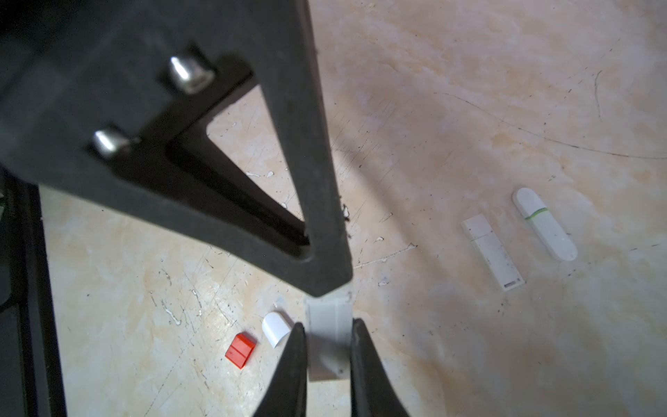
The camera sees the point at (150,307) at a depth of 20.0 centimeters.
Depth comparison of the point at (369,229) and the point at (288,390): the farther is the point at (369,229).
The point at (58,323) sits 20.1 centimeters from the camera.
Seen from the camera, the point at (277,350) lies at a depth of 18.3 centimeters.
